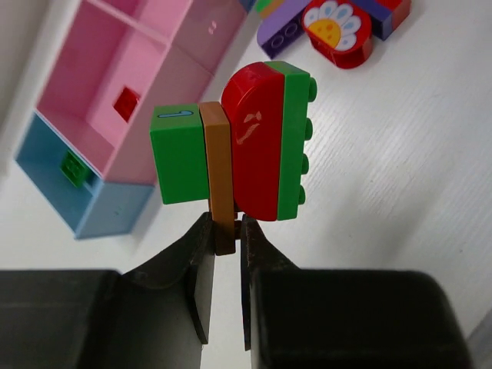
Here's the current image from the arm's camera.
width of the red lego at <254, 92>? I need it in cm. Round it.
2 cm, roughly.

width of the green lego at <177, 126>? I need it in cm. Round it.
2 cm, roughly.

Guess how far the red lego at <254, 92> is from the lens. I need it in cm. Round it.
I'd estimate 11 cm.

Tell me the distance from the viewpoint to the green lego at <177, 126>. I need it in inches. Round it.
Close to 4 in.

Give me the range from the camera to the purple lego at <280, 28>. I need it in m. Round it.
About 0.28 m.

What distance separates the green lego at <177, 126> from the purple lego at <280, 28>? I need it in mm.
The distance is about 217 mm.

